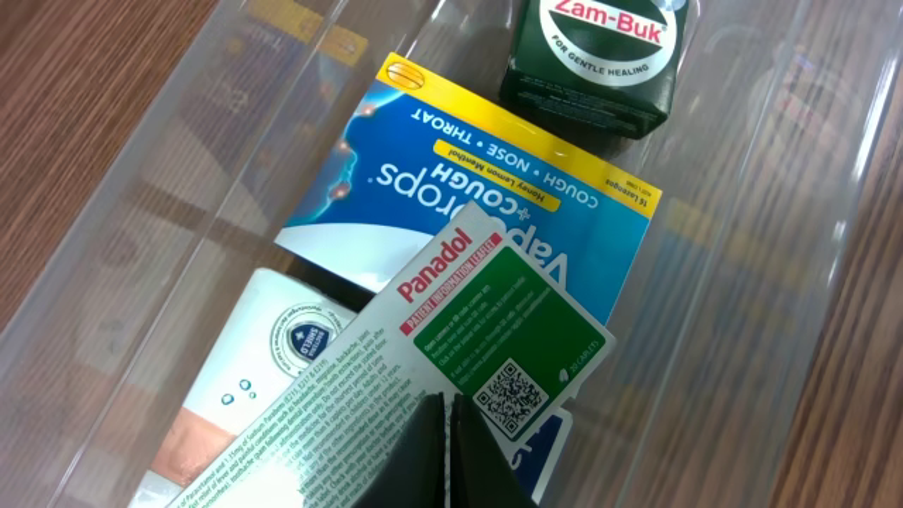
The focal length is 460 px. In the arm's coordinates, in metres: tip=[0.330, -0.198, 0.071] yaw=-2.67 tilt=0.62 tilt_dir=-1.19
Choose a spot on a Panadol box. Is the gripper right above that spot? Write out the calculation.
Panadol box: at (486, 318)
Going straight down, the gripper lands at: (435, 377)
Gap right in the image: about 0.010 m
Gap up in the image: about 0.021 m
Image right, in the arm's axes = (cos(yaw), sin(yaw)) = (cos(-2.67), sin(-2.67)) = (-0.891, -0.454)
Image up, in the arm's axes = (-sin(yaw), cos(yaw)) = (0.454, -0.891)
Move = gap right * image right + gap up * image up = 0.010 * (-0.891, -0.454) + 0.021 * (0.454, -0.891) = (0.001, -0.023) m
New position = tip + move = (0.330, -0.198) + (0.001, -0.023) = (0.331, -0.221) m
Length of the move = sqrt(0.001^2 + (-0.023)^2) = 0.023 m
Lined up (within 0.02 m)? 0.023 >= 0.02, so no
